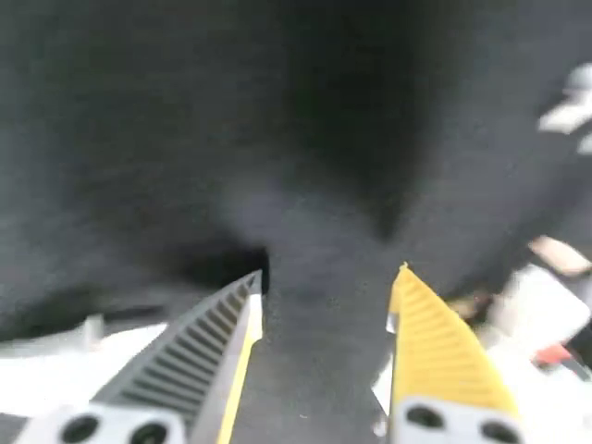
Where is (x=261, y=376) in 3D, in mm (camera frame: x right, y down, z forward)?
(-9, 60, 158)

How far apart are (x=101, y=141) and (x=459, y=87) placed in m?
0.082

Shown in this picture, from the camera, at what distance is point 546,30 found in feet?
0.334

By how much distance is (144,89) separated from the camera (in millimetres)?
74

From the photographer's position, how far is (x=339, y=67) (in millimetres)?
87

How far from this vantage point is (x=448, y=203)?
5.26 inches

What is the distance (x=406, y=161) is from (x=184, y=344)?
0.073 meters

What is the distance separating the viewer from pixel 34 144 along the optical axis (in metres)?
0.073

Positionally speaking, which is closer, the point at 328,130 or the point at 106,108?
the point at 106,108

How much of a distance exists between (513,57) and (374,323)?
0.105 m

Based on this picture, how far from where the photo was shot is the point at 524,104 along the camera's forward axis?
117mm

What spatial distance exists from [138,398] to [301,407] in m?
0.125

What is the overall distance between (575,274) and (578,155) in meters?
0.104

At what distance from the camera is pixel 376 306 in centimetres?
15.9

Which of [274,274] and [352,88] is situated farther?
[274,274]

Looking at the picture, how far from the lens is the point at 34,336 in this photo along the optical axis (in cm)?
10.2

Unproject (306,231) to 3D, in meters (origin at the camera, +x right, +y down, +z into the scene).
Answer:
(0.006, 0.004, 0.116)

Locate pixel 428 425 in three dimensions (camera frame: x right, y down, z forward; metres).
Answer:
(0.025, 0.037, 0.074)

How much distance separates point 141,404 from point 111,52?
62mm

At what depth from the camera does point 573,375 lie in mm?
175

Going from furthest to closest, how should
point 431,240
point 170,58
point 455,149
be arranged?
point 431,240, point 455,149, point 170,58

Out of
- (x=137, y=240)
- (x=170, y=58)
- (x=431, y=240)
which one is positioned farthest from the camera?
(x=431, y=240)

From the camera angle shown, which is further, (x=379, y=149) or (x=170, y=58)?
(x=379, y=149)
